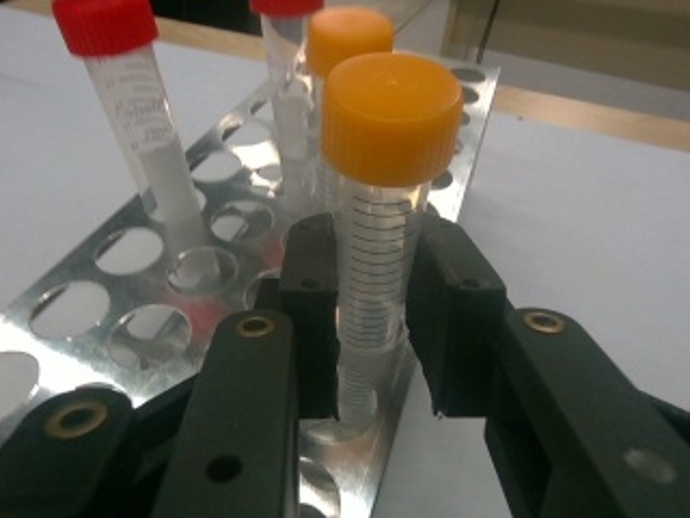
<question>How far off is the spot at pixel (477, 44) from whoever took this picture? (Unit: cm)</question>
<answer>137.6cm</answer>
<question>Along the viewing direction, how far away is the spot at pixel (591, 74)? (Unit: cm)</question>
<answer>130.9cm</answer>
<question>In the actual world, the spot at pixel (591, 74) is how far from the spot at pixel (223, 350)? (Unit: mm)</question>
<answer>1523mm</answer>
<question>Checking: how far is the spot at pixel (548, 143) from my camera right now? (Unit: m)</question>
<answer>0.334m</answer>
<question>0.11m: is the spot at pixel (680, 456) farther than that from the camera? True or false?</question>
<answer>false</answer>
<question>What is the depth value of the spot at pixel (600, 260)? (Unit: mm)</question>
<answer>252mm</answer>
